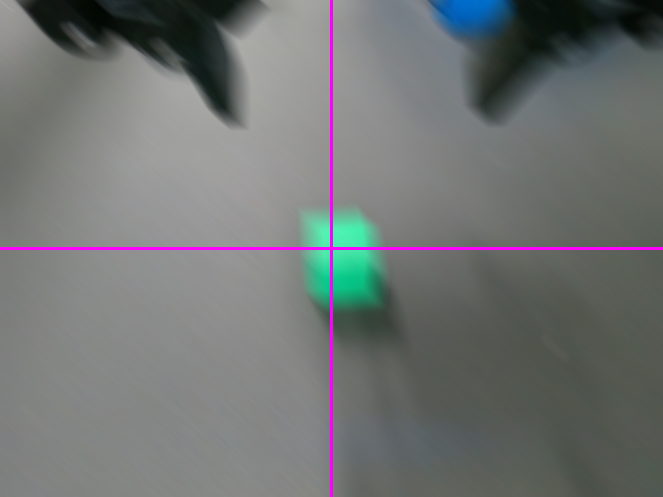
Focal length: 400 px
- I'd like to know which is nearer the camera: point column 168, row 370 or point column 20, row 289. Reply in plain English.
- Point column 168, row 370 is in front.
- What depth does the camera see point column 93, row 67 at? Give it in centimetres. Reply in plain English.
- Depth: 43.9 cm.
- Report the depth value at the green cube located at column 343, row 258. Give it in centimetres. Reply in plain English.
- Maybe 21.4 cm.
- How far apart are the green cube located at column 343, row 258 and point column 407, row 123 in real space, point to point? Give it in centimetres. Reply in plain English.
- 18.8 cm or so.
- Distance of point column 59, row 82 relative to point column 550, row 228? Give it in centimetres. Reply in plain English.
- approx 48.5 cm
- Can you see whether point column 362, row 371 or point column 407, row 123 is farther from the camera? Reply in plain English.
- Point column 407, row 123 is further.
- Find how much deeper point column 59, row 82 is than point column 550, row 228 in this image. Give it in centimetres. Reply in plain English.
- 15.3 cm more distance.
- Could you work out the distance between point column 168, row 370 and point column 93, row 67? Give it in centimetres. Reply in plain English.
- My estimate is 38.9 cm.
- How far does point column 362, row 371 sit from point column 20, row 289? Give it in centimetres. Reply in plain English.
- About 21.4 cm.
